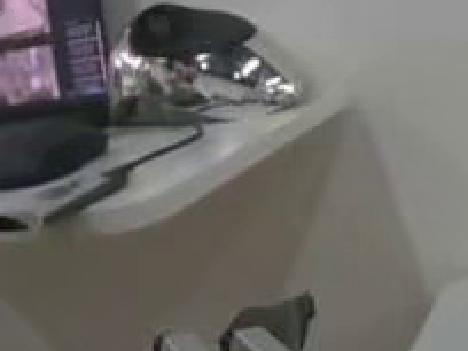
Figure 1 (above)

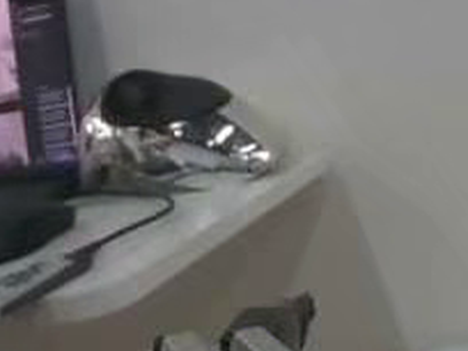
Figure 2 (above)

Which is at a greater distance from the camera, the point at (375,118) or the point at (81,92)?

point at (81,92)

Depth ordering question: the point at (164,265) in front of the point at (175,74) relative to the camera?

Yes

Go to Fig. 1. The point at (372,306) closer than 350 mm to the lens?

No

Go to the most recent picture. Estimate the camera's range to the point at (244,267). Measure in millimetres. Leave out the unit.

810

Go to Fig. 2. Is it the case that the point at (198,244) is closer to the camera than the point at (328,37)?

Yes

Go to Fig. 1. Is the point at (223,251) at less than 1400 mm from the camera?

Yes

